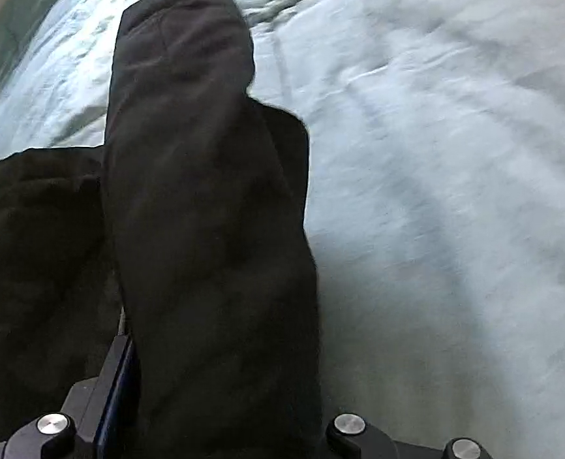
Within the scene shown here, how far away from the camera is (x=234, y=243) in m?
0.09

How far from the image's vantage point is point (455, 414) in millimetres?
121

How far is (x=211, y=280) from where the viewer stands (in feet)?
0.28

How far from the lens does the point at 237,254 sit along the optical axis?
0.09 metres

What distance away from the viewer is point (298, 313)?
8.9 cm

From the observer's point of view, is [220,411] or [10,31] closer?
[220,411]

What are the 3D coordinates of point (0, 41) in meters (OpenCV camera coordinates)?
(-0.676, -0.493, 0.737)

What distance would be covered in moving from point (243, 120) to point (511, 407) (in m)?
0.13

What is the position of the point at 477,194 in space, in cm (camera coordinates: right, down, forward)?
(7.8, -1.4, 14.4)

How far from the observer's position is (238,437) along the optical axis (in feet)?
0.25

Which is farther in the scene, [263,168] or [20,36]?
[20,36]

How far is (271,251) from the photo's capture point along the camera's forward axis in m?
0.09

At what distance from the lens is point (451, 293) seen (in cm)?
13.8

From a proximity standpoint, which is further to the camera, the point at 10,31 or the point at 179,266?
the point at 10,31

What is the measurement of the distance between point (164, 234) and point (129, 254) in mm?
11

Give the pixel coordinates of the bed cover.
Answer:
[493,136]

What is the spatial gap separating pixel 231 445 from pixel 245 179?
0.205 feet

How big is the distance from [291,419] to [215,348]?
0.02m
